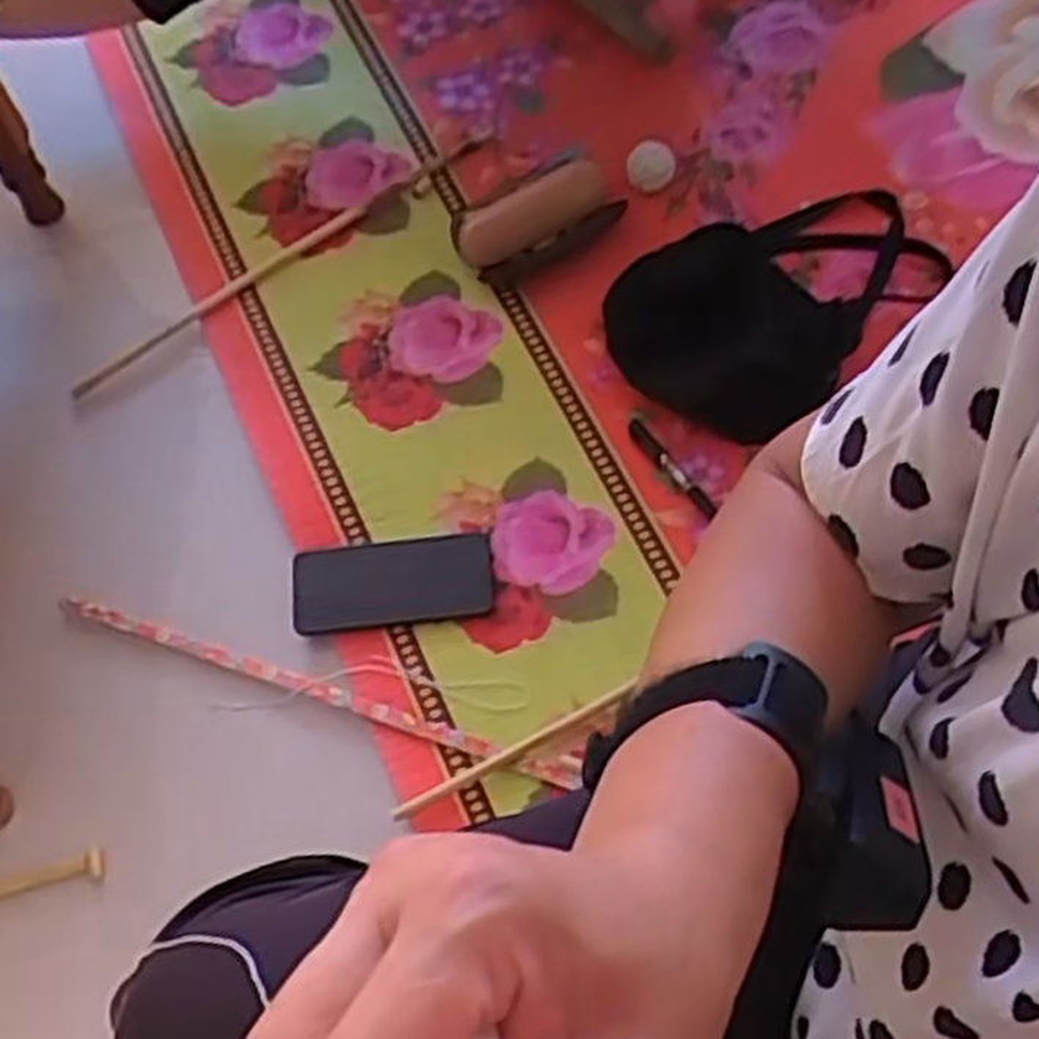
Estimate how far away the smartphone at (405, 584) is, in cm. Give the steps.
Opposite edges: (291, 596), (495, 573)
True size across the line of sight ~ 17.2 cm
Size in the image = sqrt((495 - 291)**2 + (596 - 573)**2) = 205 px
Focal length ~ 1140 px
Depth = focal length * true size / size in the image = 1140 * 17.2 / 205 = 95.6 cm
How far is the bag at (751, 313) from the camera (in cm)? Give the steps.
Opposite edges: (650, 399), (892, 192)
True size across the line of sight ~ 28.9 cm
Size in the image = sqrt((892 - 650)**2 + (399 - 192)**2) = 318 px
Depth = focal length * true size / size in the image = 1140 * 28.9 / 318 = 103.6 cm
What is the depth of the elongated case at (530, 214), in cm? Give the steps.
Opposite edges: (458, 255), (603, 178)
True size across the line of sight ~ 15.6 cm
Size in the image = sqrt((603 - 458)**2 + (255 - 178)**2) = 164 px
Depth = focal length * true size / size in the image = 1140 * 15.6 / 164 = 108.4 cm
